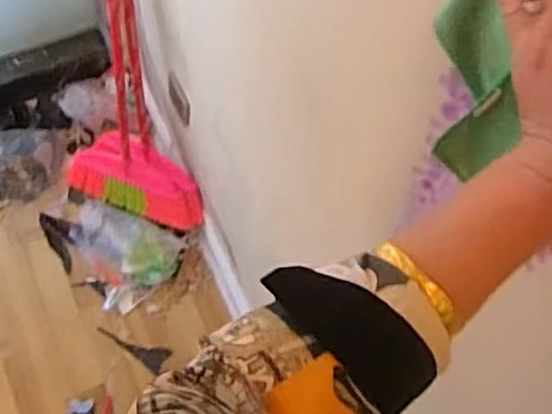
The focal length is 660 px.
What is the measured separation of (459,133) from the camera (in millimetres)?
452

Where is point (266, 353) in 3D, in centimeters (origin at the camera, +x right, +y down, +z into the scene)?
(-0.6, 7.7, 34.8)

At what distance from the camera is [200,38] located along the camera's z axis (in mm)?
1030

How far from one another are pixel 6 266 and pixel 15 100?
38.1 centimetres

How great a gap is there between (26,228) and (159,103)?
41.1 centimetres

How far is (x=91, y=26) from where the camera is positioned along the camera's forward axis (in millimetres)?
1511

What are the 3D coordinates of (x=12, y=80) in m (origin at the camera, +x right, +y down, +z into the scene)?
(-0.604, -0.291, 1.455)

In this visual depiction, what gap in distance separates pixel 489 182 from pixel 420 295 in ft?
0.239

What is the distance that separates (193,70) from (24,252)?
0.600 m

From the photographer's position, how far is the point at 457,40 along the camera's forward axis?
1.475ft

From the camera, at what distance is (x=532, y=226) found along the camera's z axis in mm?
366

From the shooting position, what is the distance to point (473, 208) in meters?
0.372

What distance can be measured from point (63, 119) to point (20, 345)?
0.527m

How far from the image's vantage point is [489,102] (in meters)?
0.441

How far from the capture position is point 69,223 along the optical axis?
1.448m

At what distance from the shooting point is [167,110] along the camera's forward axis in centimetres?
144.3

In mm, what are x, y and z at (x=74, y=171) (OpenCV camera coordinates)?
(-470, -82, 1491)

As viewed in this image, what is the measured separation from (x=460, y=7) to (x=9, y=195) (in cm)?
122.1
